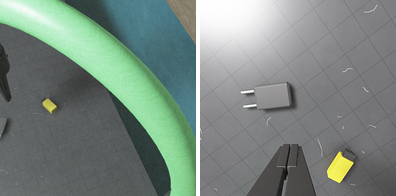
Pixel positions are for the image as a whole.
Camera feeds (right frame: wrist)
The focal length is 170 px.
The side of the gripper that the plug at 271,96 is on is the left.
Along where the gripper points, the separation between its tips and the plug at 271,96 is 3 inches.
